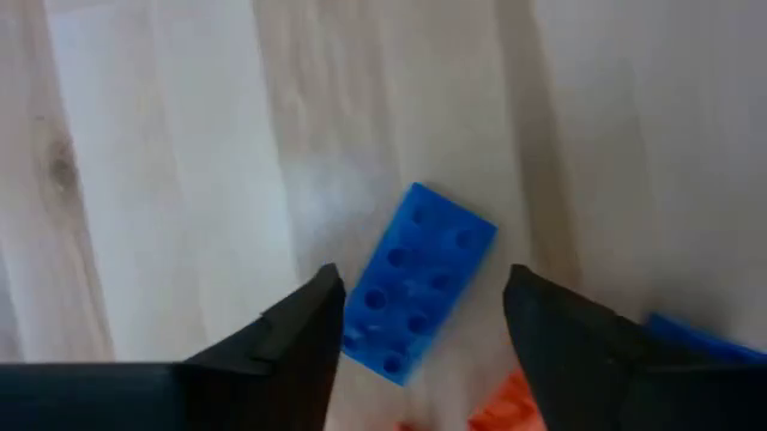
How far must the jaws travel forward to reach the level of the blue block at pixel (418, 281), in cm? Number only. 1.3
